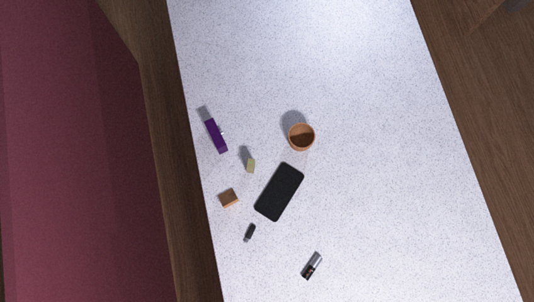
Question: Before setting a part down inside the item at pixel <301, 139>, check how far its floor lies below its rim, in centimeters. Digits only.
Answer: 6.1

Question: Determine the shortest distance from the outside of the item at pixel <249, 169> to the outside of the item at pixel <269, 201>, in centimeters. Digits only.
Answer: 5.0

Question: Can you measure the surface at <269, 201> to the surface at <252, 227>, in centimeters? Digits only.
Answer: 8.2

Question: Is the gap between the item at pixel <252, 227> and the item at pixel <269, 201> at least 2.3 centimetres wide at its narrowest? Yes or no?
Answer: yes

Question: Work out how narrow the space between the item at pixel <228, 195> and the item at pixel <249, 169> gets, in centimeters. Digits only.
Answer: 5.9

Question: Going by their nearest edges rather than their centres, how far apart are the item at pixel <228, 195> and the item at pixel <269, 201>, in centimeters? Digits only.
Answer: 4.4

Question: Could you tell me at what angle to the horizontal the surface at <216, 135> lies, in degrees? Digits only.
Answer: 0

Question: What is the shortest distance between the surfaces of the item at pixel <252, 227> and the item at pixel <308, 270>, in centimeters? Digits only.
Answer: 16.3

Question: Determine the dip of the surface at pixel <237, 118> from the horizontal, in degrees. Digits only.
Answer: 0

